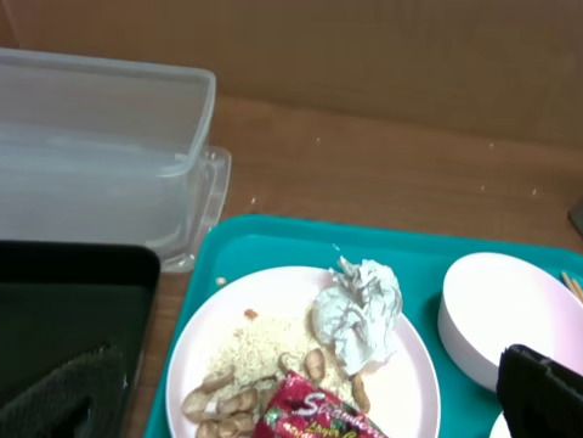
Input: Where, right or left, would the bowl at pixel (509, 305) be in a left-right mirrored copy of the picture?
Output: left
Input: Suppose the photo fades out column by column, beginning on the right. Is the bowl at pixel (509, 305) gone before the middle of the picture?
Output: yes
